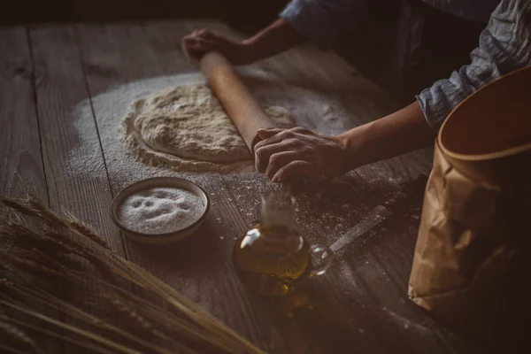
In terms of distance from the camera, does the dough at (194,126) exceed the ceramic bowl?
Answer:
yes
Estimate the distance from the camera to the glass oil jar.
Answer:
roughly 0.860 m
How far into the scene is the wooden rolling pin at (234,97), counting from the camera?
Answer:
roughly 1.199 m
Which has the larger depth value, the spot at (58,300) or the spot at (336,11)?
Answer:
the spot at (336,11)
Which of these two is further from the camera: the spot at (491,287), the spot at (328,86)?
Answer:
the spot at (328,86)
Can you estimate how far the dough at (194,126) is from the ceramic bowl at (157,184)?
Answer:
roughly 0.208 m
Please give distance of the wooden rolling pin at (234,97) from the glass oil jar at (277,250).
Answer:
roughly 0.406 m
